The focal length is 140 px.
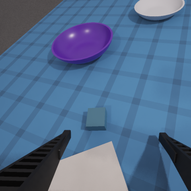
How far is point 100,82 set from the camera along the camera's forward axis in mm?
198

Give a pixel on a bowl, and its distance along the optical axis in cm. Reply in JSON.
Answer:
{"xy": [82, 43], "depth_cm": 26.1}

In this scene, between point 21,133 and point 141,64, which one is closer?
point 21,133

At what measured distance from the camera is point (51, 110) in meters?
0.19

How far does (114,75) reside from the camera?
0.20 metres

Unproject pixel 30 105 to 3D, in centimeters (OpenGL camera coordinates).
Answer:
(-9.3, -1.5, -20.3)

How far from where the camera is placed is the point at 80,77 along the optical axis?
213mm

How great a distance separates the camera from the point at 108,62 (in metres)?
0.22

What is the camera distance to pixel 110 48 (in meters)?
0.24

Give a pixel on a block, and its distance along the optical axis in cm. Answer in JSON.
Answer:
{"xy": [96, 119], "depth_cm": 15.1}

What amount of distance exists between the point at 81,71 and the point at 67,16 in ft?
0.70

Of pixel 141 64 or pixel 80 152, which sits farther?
pixel 141 64

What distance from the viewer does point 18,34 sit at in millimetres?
2055

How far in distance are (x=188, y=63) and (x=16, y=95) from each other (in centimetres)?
26.0

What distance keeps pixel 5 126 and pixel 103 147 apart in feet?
0.46

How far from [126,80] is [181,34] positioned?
0.436ft

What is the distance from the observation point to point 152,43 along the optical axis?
8.74 inches

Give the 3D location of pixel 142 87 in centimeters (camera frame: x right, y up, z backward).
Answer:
(6.2, 1.1, -17.6)
